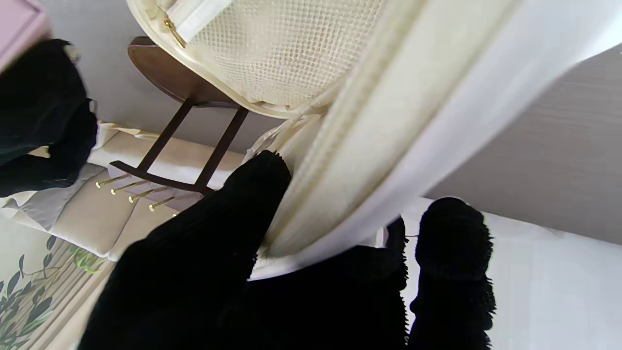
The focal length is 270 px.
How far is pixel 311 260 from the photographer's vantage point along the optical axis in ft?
0.29

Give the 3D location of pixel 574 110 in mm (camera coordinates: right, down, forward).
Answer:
(220, -62, 212)

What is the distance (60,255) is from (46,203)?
0.596ft

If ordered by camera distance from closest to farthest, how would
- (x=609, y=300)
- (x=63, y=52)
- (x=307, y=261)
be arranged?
(x=307, y=261) → (x=63, y=52) → (x=609, y=300)

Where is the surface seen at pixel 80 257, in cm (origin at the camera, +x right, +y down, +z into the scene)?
(-49.5, 15.9, 58.1)

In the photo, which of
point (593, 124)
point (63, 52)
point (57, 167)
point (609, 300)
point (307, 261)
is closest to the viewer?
point (307, 261)

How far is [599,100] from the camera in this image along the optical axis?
19.7 cm

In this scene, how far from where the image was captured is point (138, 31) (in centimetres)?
36.6

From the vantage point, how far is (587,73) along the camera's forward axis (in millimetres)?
184

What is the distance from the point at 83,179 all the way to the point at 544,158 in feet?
3.16

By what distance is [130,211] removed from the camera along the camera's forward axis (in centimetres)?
62.5

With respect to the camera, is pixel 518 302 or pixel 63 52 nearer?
pixel 63 52

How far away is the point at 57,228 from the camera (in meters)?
0.64

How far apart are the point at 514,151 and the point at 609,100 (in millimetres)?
91

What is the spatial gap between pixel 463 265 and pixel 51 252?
2.765ft

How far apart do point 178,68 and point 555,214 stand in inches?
22.38

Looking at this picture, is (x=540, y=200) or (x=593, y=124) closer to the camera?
(x=593, y=124)

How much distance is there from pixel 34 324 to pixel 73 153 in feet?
1.94

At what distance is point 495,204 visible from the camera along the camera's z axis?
1.239 ft

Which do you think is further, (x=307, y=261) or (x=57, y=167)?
(x=57, y=167)

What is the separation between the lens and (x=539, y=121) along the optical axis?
0.24 metres

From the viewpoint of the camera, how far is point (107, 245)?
0.58 meters

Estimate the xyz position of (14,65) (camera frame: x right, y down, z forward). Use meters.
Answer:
(-0.110, -0.046, 0.098)
